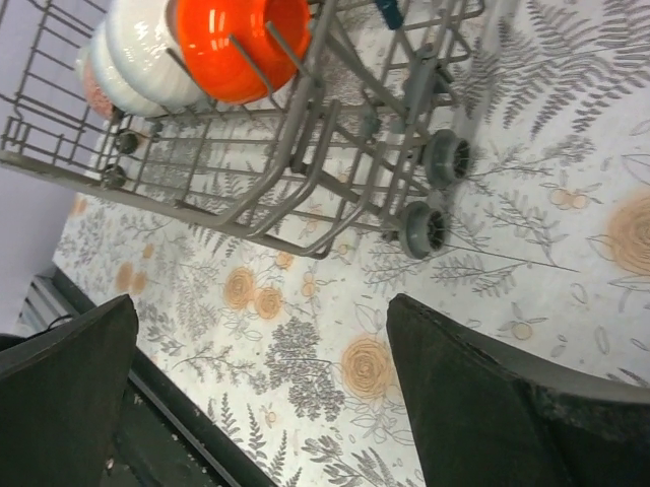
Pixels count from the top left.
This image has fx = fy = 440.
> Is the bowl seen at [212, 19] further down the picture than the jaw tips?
no
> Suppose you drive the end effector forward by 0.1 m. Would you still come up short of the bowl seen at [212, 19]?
yes
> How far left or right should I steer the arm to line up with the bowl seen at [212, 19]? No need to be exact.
0.03 m left
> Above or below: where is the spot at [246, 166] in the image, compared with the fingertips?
above
